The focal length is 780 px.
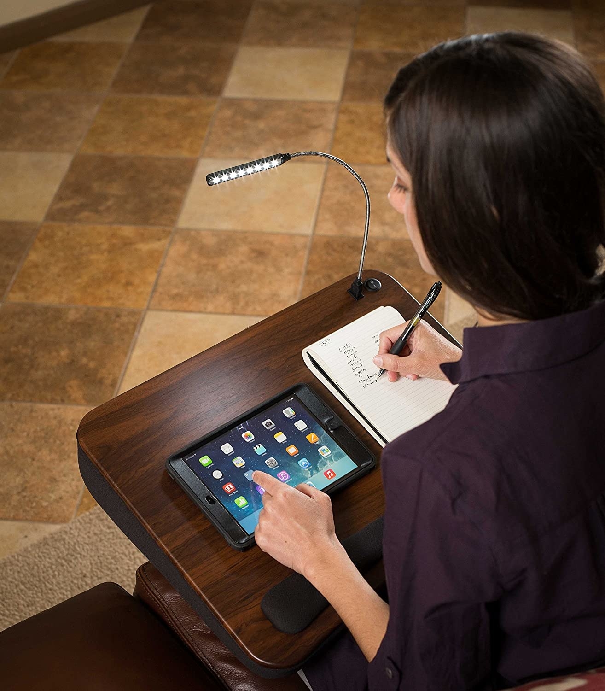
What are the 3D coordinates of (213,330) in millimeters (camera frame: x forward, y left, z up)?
(2453, 279, 48)

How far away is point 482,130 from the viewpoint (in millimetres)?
769

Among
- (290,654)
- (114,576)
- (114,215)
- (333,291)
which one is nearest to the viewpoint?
(290,654)

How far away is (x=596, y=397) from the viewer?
89cm

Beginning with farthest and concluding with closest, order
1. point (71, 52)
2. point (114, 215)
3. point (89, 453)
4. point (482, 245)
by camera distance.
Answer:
point (71, 52) → point (114, 215) → point (89, 453) → point (482, 245)

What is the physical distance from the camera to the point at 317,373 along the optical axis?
1.27 meters

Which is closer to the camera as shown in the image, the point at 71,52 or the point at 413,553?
the point at 413,553

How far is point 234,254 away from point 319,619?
182 cm

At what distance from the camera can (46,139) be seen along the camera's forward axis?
310 centimetres

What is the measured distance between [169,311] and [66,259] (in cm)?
45

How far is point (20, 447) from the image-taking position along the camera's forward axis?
215cm

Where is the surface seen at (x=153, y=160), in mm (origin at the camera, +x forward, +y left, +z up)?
(3014, 575, 712)

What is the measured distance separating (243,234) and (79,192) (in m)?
0.65

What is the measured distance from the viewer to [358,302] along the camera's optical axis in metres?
1.40

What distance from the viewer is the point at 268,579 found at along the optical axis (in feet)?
3.43

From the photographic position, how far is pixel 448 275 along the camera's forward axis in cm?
88

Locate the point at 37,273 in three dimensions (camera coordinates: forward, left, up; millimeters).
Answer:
(2623, 889, 240)

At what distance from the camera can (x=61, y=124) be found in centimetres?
317

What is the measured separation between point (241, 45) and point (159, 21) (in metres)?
0.46

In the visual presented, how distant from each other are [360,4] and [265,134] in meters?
1.16

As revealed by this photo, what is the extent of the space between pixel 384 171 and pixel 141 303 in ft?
3.48

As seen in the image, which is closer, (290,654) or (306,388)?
(290,654)

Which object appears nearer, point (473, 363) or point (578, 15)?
point (473, 363)
